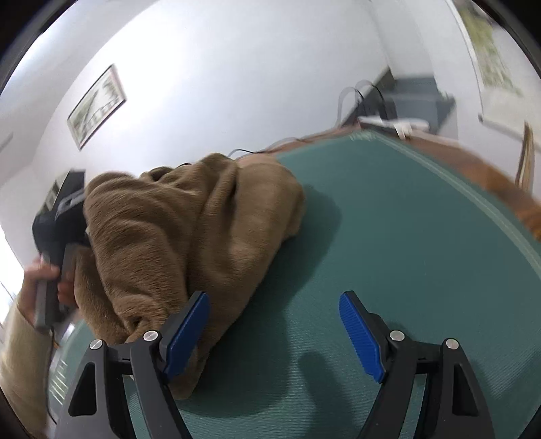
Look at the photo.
The surface at 299,91 is how far from the surface at 331,206?
Answer: 195.0 cm.
distance camera the surface at 341,376
Answer: 11.5 cm.
At what distance from the camera does the surface at 371,278 appear?
Answer: 17.1 cm.
Which of the surface at 244,340 or the surface at 299,91 is the shorter distance from the camera?
Answer: The surface at 244,340.
Out of the surface at 393,307 and the surface at 331,206, which one is the farther away?
Answer: The surface at 331,206.
For this image, determine the depth of the surface at 319,207.
Answer: 29.5 cm.
How far from the surface at 244,340 is the surface at 319,207?
Answer: 20.7 cm.
Please give distance of the surface at 393,307 from the surface at 341,376.
Answer: 6.8 cm.
